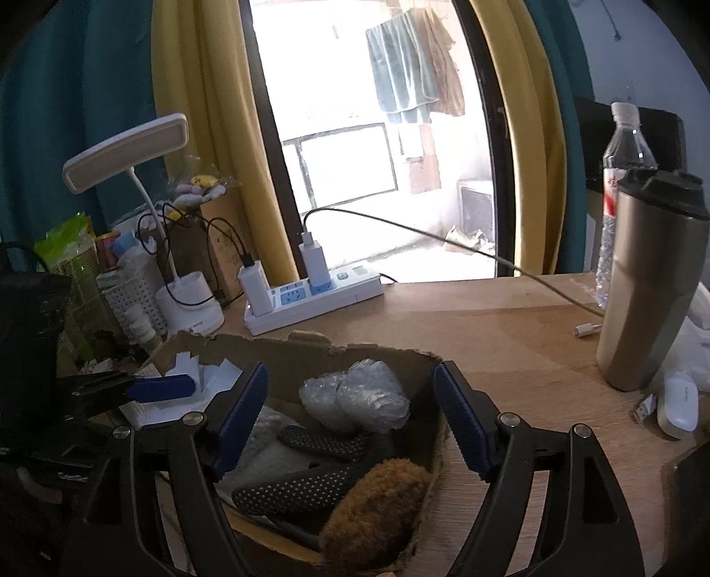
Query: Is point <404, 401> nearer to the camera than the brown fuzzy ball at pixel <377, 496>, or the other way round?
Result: the brown fuzzy ball at pixel <377, 496>
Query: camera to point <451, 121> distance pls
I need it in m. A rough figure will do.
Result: 1.34 m
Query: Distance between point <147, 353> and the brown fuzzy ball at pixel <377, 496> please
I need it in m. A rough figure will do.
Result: 0.41 m
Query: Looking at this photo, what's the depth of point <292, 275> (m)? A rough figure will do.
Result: 0.59 m
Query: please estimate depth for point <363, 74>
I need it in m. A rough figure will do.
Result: 1.30 m
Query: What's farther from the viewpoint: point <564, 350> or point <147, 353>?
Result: point <147, 353>
